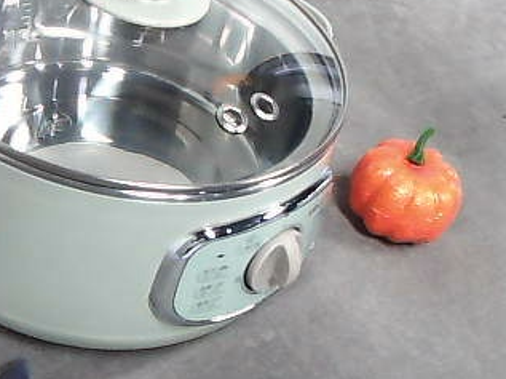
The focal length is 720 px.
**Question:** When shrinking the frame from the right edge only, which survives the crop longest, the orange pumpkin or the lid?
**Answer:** the lid

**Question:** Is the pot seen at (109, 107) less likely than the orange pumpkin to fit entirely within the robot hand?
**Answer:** yes

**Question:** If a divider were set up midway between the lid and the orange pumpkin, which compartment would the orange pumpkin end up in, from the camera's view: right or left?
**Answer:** right

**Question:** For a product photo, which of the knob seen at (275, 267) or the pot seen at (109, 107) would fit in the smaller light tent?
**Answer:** the knob

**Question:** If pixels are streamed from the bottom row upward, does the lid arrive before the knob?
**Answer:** no

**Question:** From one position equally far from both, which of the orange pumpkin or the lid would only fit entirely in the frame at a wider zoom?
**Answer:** the lid

